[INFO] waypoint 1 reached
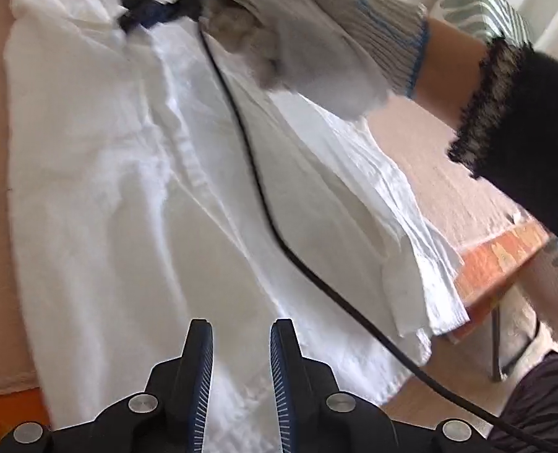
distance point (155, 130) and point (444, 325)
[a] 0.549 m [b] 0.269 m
[b]
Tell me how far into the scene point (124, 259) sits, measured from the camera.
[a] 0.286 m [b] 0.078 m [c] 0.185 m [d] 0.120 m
[c]
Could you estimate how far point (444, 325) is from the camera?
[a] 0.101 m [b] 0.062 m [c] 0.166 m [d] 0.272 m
[d]
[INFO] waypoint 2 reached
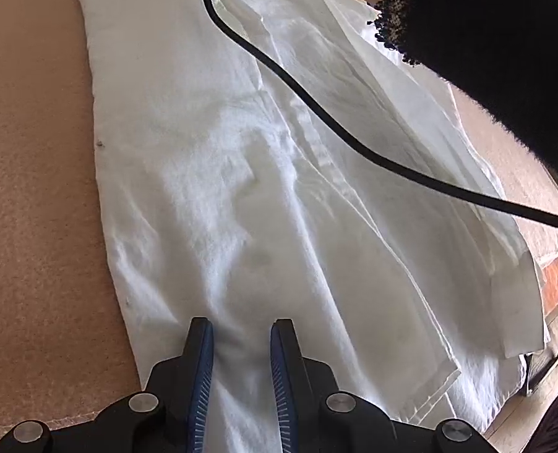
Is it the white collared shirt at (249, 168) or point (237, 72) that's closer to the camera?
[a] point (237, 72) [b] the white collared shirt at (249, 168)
[b]
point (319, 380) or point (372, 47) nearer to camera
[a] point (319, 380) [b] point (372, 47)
[a]
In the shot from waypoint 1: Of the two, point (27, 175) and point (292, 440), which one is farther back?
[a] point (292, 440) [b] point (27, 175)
[b]
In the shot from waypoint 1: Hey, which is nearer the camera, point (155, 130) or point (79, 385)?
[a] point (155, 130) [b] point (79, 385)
[b]
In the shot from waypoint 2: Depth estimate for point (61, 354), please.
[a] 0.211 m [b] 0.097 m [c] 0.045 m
[b]
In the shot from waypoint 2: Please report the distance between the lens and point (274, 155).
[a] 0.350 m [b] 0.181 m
[b]
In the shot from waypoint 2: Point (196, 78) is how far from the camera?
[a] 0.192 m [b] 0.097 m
[a]
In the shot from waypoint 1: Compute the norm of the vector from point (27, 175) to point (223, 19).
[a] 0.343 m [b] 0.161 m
[b]
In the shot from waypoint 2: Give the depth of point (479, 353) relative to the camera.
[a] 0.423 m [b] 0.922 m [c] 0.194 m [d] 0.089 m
[c]
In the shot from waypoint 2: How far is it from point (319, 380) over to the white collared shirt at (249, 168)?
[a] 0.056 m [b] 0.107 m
[b]
